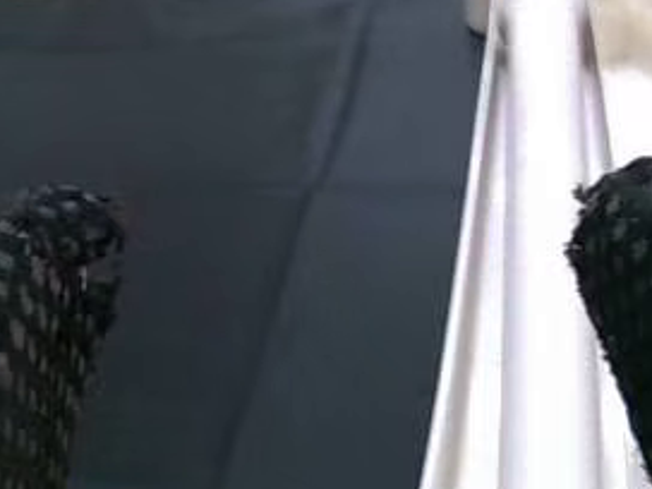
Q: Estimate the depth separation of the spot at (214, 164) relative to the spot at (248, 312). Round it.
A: About 0.11 m.
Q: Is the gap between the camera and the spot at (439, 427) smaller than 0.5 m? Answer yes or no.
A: Yes.
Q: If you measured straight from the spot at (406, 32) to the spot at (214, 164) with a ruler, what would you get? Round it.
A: I get 0.19 m.
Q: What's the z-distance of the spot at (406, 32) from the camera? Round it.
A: Estimated at 0.60 m.
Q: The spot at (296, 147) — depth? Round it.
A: 0.48 m.
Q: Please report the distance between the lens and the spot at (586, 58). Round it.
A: 0.45 m.
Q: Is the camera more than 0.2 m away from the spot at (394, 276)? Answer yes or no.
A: Yes.
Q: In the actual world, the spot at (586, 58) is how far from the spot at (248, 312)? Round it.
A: Looks like 0.21 m.
